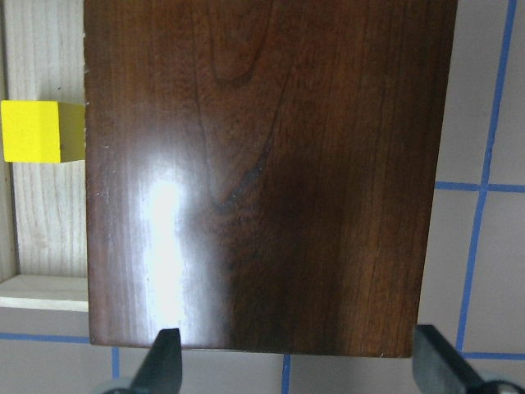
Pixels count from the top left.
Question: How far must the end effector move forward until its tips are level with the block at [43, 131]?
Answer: 6.3 in

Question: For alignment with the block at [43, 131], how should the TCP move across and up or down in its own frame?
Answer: 7.7 in left / 3.7 in up

